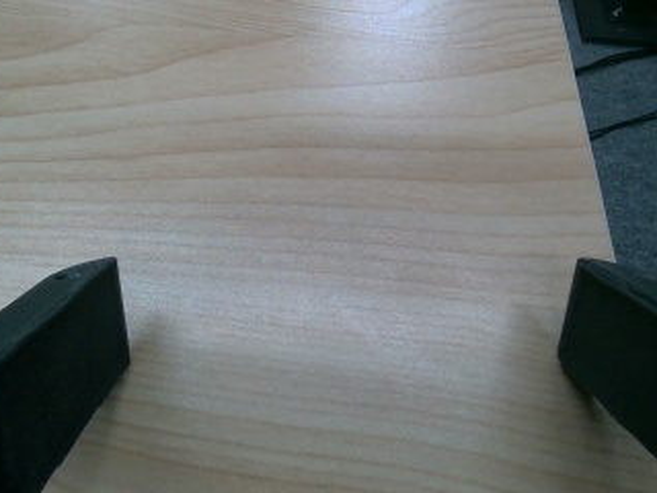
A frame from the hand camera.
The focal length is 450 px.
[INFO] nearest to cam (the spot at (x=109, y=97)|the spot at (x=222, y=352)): The spot at (x=222, y=352)
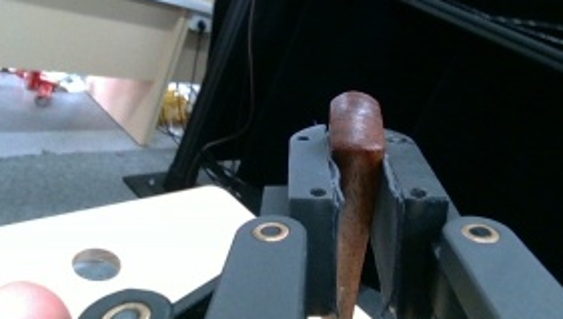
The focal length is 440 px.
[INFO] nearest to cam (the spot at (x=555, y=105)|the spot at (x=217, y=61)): The spot at (x=555, y=105)
